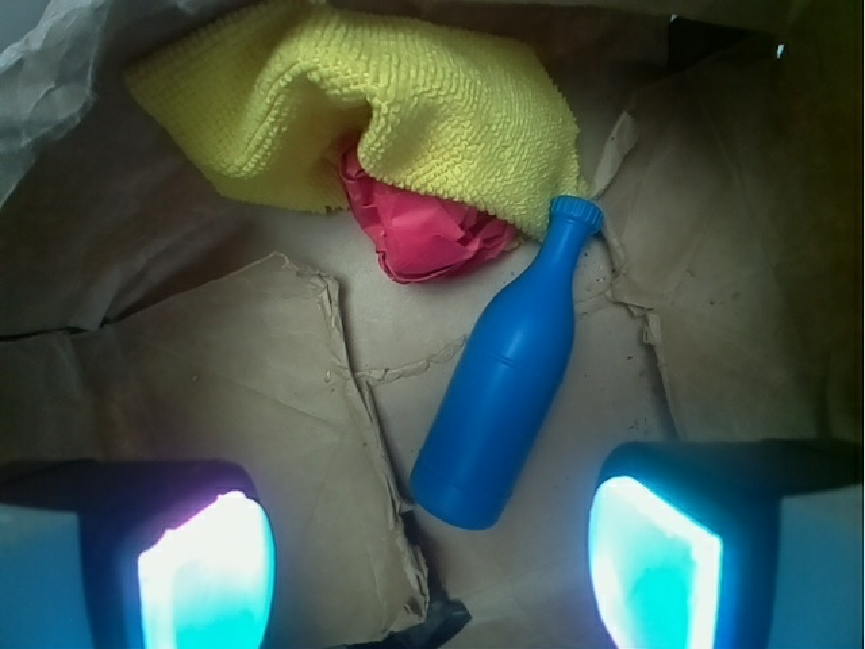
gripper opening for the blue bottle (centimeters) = 3
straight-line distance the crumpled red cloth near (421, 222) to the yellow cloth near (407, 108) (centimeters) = 4
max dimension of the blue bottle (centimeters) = 12
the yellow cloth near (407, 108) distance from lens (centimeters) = 10
